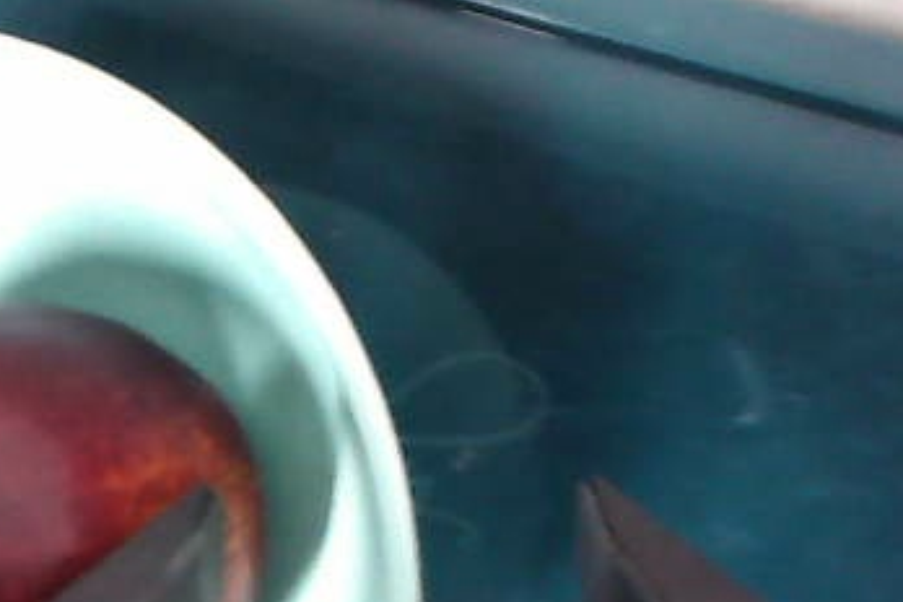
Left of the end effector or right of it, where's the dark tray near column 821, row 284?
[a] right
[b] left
a

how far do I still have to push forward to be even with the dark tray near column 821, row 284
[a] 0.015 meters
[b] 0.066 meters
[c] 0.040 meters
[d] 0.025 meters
c

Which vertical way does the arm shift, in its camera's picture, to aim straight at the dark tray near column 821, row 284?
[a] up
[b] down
a

